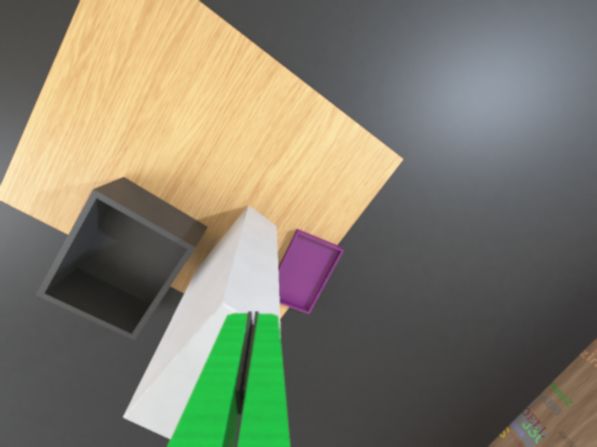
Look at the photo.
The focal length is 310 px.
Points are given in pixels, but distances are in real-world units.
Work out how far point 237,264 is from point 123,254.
194 millimetres
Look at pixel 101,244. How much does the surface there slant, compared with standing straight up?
90 deg
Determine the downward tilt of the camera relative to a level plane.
70 deg
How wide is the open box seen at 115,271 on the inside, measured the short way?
84 millimetres
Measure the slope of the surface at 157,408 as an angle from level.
0 deg
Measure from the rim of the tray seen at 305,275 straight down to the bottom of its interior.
8 millimetres
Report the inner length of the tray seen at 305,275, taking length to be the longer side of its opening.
85 millimetres
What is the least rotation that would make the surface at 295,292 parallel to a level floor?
0 deg
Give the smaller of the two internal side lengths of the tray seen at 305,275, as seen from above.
53 millimetres
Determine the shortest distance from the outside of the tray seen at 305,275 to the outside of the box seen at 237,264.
21 millimetres
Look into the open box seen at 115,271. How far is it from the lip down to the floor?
50 millimetres
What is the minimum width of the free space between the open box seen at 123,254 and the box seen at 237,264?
15 millimetres
